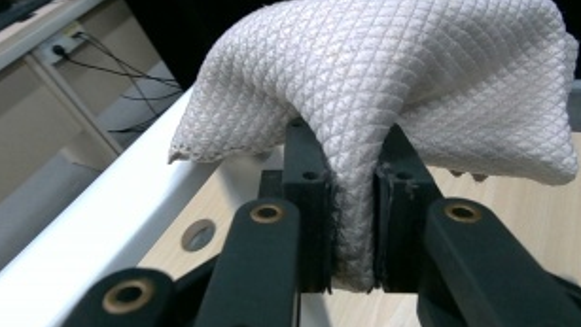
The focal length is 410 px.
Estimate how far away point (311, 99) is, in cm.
9.0
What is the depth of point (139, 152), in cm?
13.7
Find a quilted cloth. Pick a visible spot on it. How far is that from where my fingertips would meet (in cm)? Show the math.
Where the fingertips would meet: pixel (340, 146), depth ~ 11.4 cm
Quilted cloth: pixel (398, 70), depth ~ 8.8 cm
Ahead = object depth - fingertip depth = 8.8 - 11.4 = -2.6 cm
Right of the fingertips ~ 1.0 cm
Down from the fingertips ~ -1.8 cm
Distance = sqrt(ahead**2 + right**2 + down**2) = sqrt((-2.6)**2 + 1.0**2 + (-1.8)**2) = 3.3 cm
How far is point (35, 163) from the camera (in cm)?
150.4
